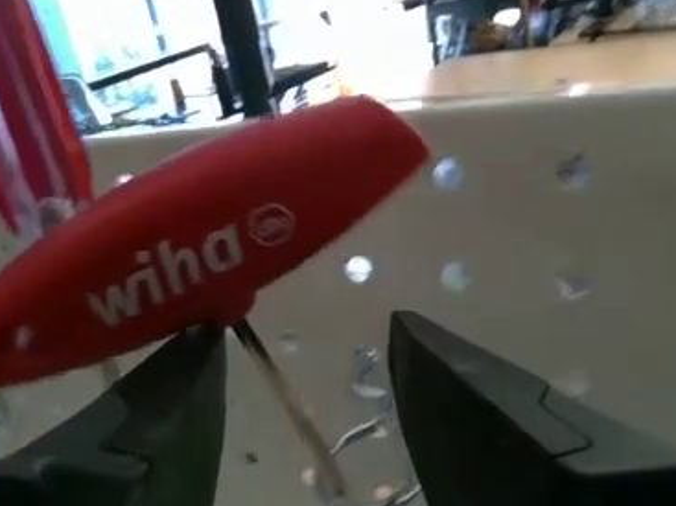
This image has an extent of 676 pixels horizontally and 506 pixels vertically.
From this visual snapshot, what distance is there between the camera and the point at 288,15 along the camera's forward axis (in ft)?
13.961

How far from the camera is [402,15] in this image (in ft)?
11.278

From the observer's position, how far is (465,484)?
79mm

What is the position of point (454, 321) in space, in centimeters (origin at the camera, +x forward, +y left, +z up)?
(15.1, -2.8, -1.7)

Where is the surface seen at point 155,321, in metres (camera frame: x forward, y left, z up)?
(0.090, 0.028, -0.011)

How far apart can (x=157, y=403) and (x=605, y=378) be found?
0.359ft

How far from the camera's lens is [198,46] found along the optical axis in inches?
144.68

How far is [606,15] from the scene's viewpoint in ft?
9.902

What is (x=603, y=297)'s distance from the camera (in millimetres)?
135

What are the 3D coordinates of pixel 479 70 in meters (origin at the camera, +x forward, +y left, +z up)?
(2.661, -0.603, 0.793)

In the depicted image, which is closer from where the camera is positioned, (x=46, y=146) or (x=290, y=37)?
(x=46, y=146)

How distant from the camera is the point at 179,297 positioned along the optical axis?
8.9 centimetres

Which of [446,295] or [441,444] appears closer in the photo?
[441,444]

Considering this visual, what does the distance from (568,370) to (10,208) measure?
133 millimetres

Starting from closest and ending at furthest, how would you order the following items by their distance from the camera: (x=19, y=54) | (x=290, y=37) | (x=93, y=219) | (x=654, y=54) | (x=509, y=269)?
1. (x=93, y=219)
2. (x=19, y=54)
3. (x=509, y=269)
4. (x=654, y=54)
5. (x=290, y=37)

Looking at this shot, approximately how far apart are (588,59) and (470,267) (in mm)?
2561

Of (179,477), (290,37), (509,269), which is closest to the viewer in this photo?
(179,477)

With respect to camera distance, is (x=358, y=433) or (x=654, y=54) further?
(x=654, y=54)

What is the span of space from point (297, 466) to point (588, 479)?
150 millimetres

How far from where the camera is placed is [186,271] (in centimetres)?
8.8

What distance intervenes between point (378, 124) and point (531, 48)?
3242 millimetres

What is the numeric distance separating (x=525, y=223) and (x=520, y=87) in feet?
7.510

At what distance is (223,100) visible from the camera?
245.5cm
